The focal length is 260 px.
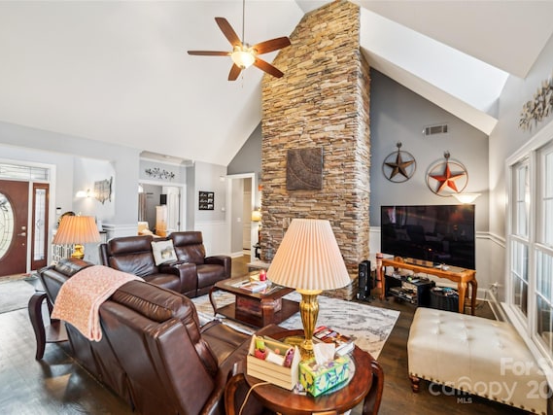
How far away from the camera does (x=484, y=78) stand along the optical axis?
9.70ft

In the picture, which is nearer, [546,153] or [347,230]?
[546,153]

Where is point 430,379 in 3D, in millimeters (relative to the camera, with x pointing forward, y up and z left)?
(1787, -1242, -1111)

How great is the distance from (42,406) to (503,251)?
4.46 meters

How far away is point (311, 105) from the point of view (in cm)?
457

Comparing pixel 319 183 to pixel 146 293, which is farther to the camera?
pixel 319 183

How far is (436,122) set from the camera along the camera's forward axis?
4.15 meters

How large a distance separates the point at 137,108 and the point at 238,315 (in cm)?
403

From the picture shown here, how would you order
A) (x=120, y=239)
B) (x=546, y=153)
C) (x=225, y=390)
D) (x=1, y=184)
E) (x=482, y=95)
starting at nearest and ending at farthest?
1. (x=225, y=390)
2. (x=546, y=153)
3. (x=482, y=95)
4. (x=120, y=239)
5. (x=1, y=184)

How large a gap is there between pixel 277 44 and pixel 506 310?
12.4 feet

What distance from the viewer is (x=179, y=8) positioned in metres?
3.64

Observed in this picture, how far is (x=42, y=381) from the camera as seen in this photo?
82.9 inches

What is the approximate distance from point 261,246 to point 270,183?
4.16 ft

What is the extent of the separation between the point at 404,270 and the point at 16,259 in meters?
7.67

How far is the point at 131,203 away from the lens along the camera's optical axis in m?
5.40

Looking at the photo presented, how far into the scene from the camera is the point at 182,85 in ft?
15.4

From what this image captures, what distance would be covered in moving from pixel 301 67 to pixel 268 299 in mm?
4148

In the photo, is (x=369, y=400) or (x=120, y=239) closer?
(x=369, y=400)

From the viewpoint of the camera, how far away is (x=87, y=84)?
4.01 m

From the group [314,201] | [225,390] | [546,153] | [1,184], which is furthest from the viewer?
[1,184]

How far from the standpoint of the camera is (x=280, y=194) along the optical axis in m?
4.94

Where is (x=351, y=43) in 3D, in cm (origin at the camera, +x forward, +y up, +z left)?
(414, 270, -124)

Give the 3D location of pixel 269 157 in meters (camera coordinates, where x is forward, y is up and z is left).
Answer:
(5.10, 0.99, 0.12)
